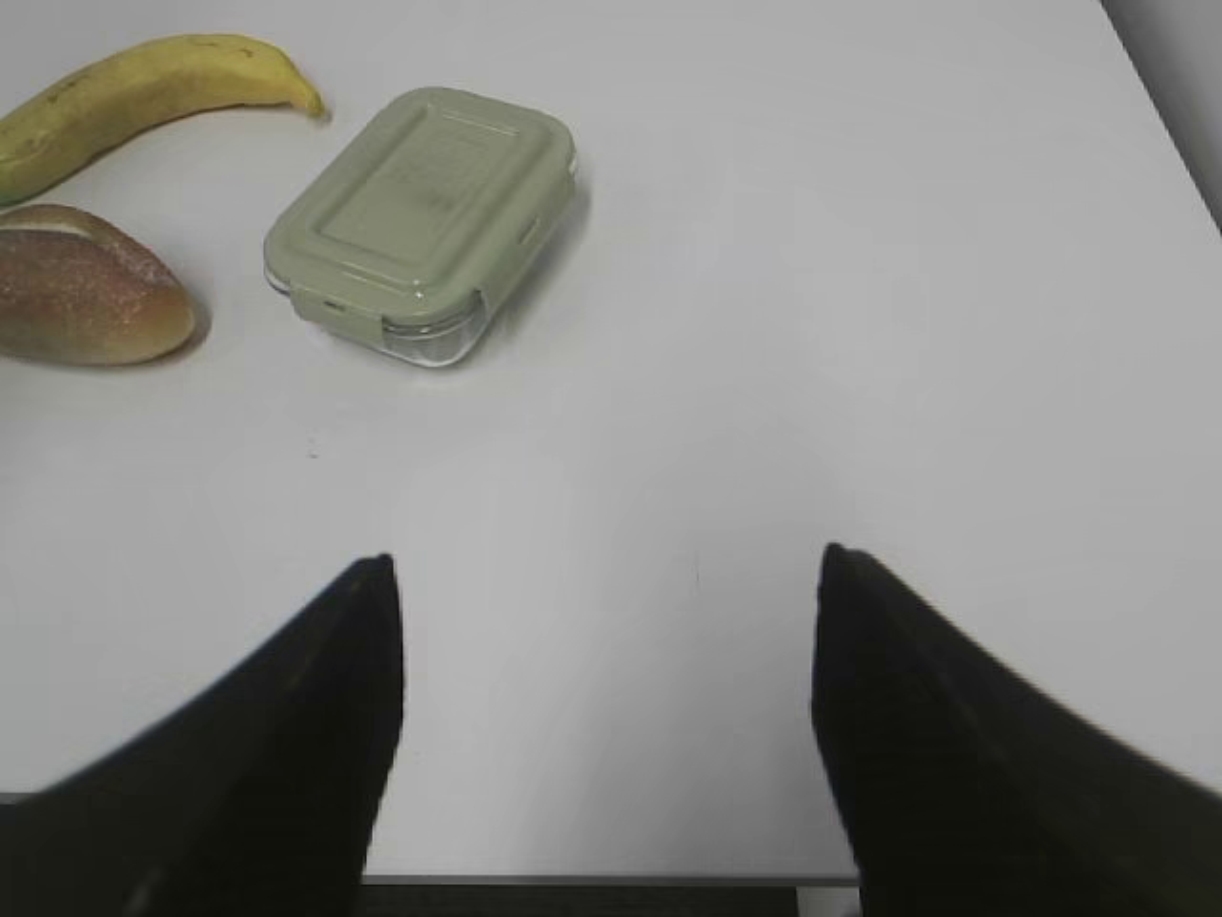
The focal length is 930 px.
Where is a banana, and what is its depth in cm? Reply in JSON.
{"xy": [159, 81], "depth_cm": 52.2}
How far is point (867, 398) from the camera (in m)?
0.422
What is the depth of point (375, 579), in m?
0.109
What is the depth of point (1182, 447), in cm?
40.1
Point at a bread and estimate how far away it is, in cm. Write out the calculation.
Location: (90, 297)
Opposite edges: (97, 216), (97, 363)
Apparent span = 363 - 216 = 147 px
Actual span ~ 6.7 cm
Depth = focal length * actual span / apparent span = 930 * 6.7 / 147 = 42.4 cm
